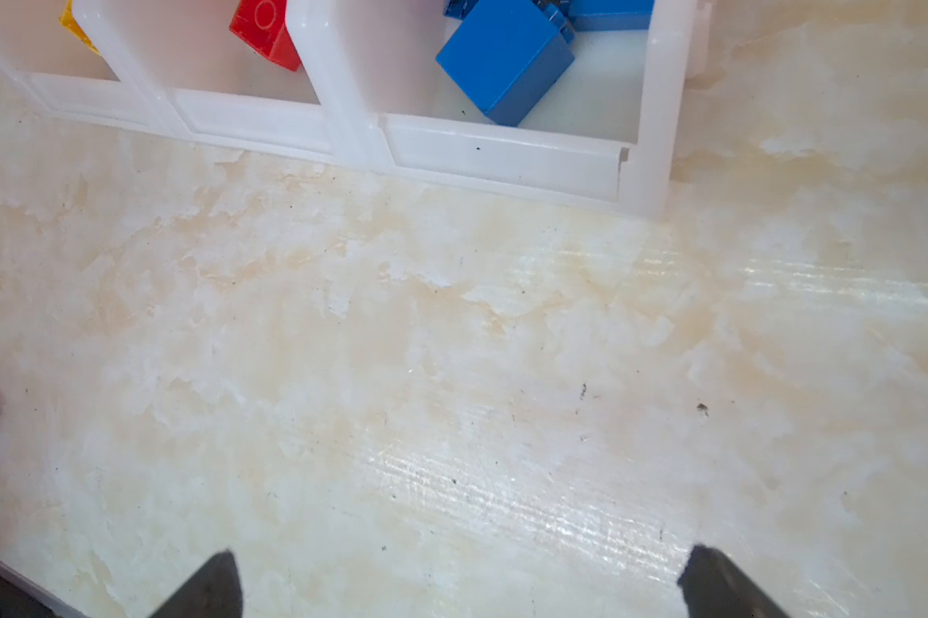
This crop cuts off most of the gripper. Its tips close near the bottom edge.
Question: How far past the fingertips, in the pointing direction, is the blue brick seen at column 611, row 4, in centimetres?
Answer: around 15.8 centimetres

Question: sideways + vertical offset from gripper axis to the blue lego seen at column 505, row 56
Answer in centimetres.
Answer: right 1.9 centimetres, up 6.6 centimetres

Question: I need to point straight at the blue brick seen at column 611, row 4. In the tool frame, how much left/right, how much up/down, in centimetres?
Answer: right 5.8 centimetres, up 8.3 centimetres

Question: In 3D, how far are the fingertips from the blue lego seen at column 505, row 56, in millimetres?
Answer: around 165 millimetres

